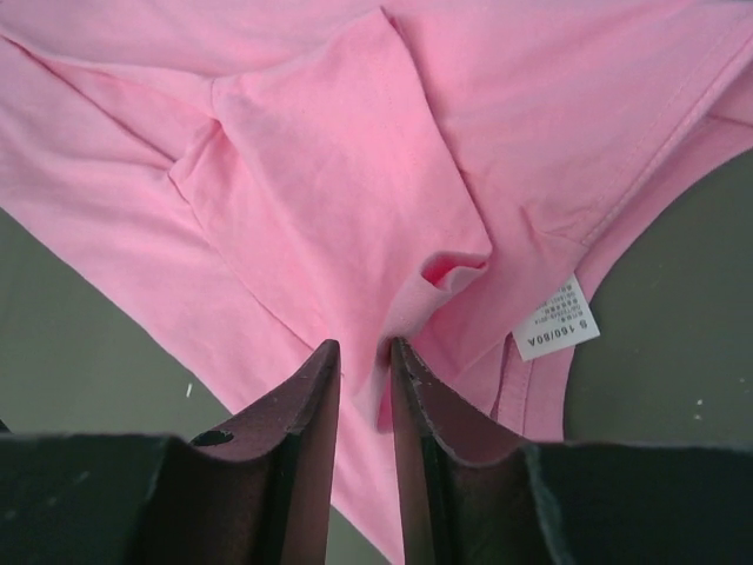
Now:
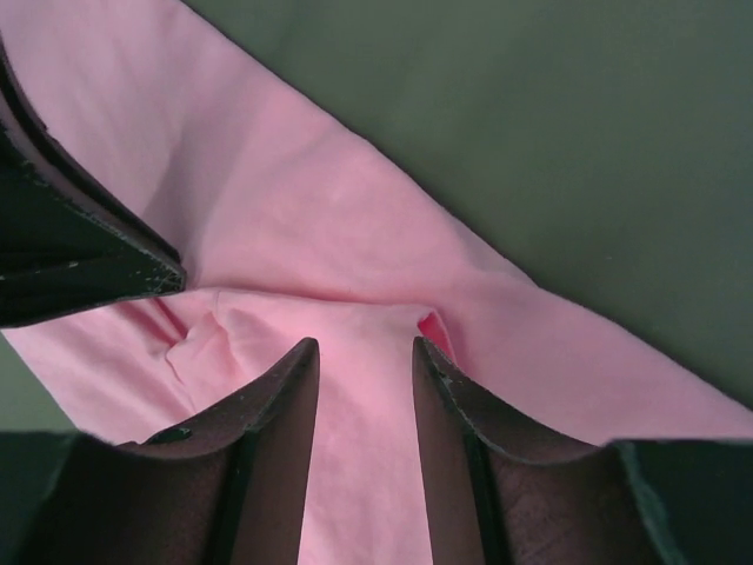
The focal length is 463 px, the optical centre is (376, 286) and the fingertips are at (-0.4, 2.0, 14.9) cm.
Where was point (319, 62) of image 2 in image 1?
out of view
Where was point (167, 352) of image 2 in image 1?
[170, 170]
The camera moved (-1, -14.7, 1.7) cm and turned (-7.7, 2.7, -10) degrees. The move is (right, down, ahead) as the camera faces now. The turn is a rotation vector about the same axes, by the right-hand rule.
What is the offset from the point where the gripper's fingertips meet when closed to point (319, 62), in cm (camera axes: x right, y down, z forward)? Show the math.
In image 1: out of view, so can't triangulate
Depth ≈ 21.1 cm
Right of the camera = (x - centre x) × depth / focal length = (319 - 376) × 21.1 / 463 = -2.6 cm
Down from the camera = (y - centre y) × depth / focal length = (62 - 286) × 21.1 / 463 = -10.2 cm
From the fingertips = (right, down, depth) - fingertips = (-2.6, -10.2, 21.1) - (-0.4, 2.0, 14.9) = (-2.2, -12.2, 6.2) cm
Would the fingertips close on that exact spot? no
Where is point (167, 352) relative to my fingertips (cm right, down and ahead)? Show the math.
In image 1: (170, 170)
Lens distortion: small
With the camera's turn undone = (170, 170) rotated by (7.7, -2.7, 10) degrees = (163, 59)
Disparity in y = 59 - 352 = -293 px
Pixels from centre = 59 - 286 = -227 px
Depth = (focal length × move down - pixels from centre × move ahead) / disparity = (463 × (-14.7) - (-227) × 1.7) / (-293) = (-6806.1 - (-385.9)) / (-293) = -6420.2 / (-293) = 21.9 cm
Right of the camera = (x - centre x) × depth / focal length = (167 - 376) × 21.9 / 463 = -9.9 cm
Down from the camera = (y - centre y) × depth / focal length = (352 - 286) × 21.9 / 463 = 3.1 cm
From the fingertips = (right, down, depth) - fingertips = (-9.9, 3.1, 21.9) - (-0.4, 2.0, 14.9) = (-9.5, 1.1, 7.0) cm
Would the fingertips close on that exact spot? no
